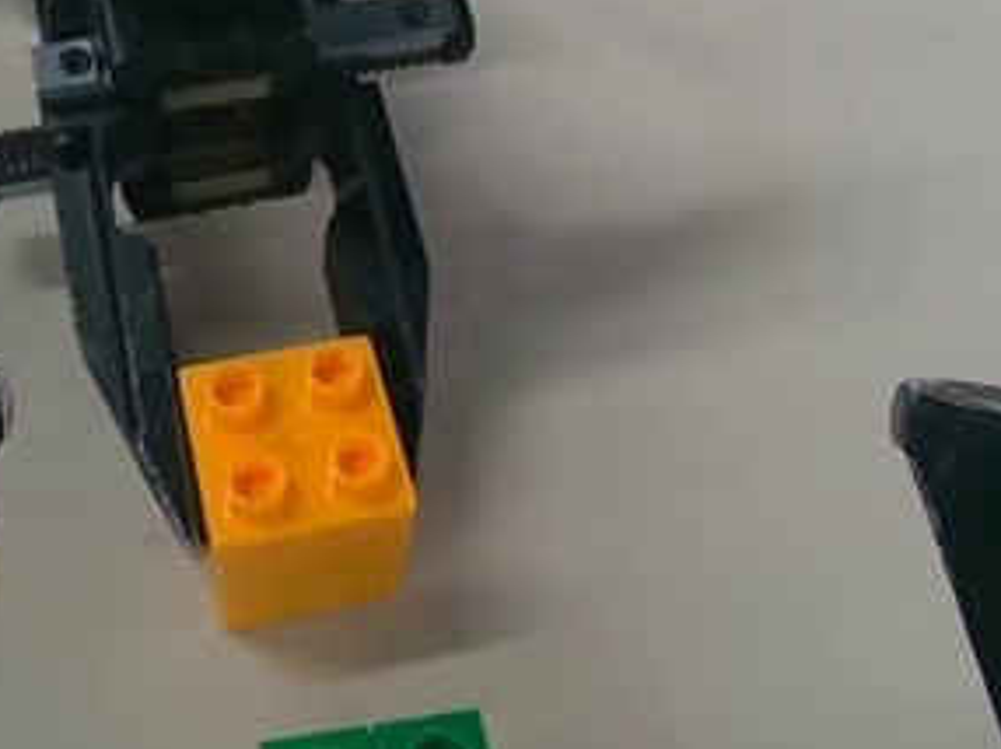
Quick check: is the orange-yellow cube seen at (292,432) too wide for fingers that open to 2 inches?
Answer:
No.
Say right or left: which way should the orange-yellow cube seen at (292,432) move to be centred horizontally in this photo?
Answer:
right
